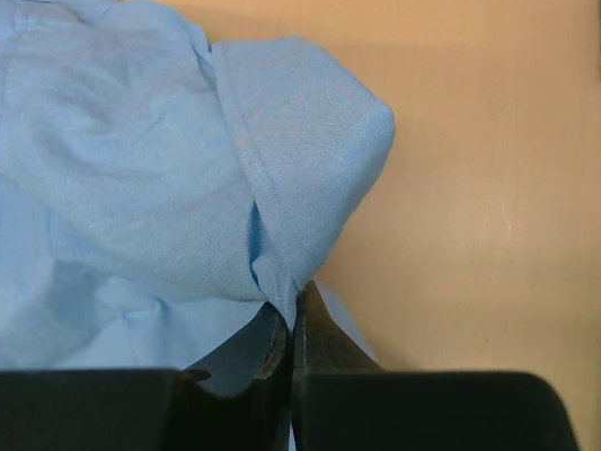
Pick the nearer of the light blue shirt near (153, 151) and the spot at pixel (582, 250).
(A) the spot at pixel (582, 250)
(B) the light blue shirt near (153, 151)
B
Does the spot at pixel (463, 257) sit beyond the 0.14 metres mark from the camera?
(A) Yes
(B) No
A
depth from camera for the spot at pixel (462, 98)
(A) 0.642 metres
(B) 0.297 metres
B
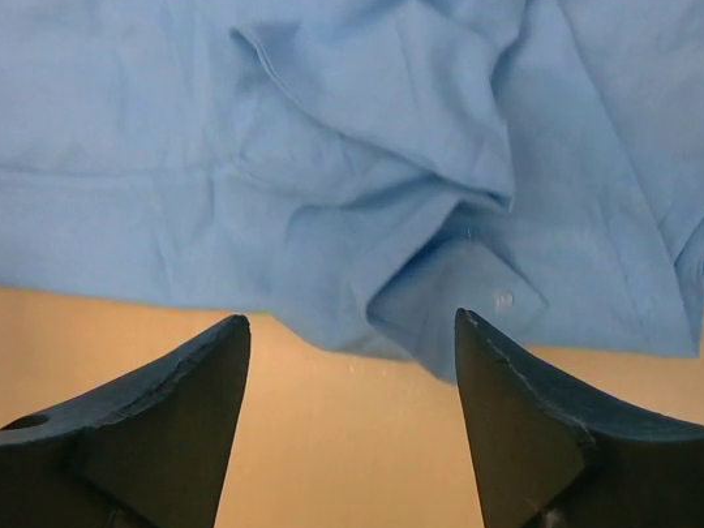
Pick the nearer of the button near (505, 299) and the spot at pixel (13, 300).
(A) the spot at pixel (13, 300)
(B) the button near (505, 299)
B
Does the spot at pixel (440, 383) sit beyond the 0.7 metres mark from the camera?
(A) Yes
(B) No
B
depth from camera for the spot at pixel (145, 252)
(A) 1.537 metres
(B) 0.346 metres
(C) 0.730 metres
B
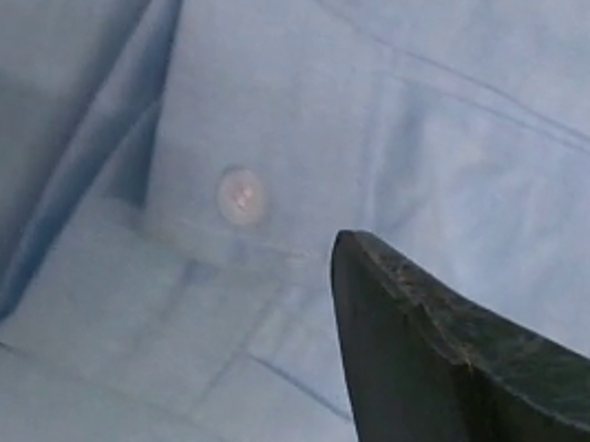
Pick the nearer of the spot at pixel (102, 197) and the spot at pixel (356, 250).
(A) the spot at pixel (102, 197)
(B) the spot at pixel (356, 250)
B
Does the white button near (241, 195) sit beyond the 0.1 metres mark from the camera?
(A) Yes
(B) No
A
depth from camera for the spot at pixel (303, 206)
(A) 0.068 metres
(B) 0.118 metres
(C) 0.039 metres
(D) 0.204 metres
D
